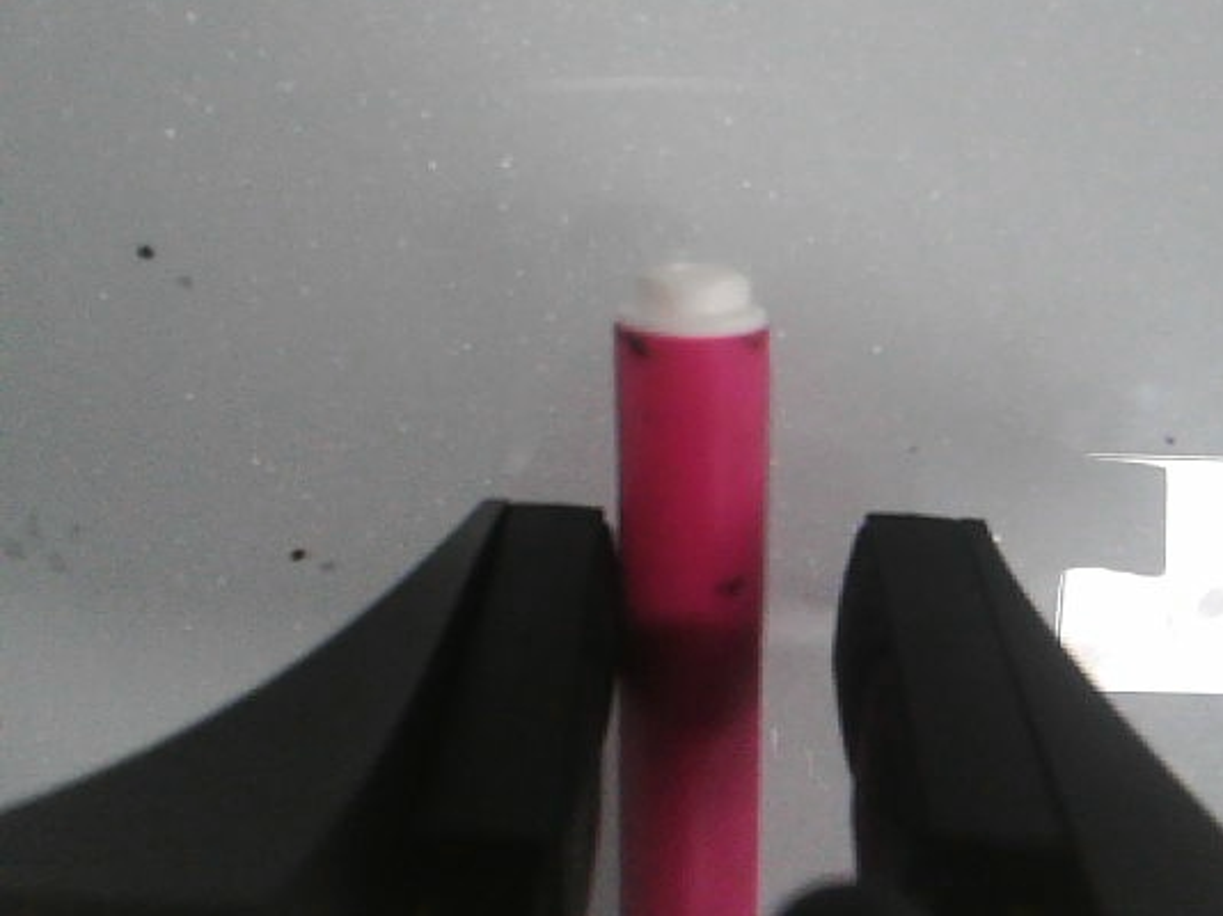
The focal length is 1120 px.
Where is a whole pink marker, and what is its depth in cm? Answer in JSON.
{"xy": [695, 328], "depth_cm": 10.4}
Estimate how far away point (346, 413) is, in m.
0.124
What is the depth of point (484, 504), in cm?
10.8
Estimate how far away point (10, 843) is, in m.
0.062
